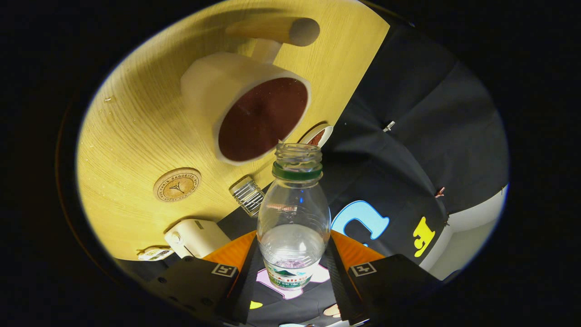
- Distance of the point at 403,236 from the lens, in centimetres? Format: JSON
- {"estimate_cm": 64.6}
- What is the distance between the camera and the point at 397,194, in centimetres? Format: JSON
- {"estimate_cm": 75.8}
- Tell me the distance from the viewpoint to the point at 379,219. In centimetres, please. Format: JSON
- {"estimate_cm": 67.7}
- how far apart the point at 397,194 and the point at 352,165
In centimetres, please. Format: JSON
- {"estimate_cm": 38.2}
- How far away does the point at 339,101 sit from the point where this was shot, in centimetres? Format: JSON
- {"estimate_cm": 49.6}
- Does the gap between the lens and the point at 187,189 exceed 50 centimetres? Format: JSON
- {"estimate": false}
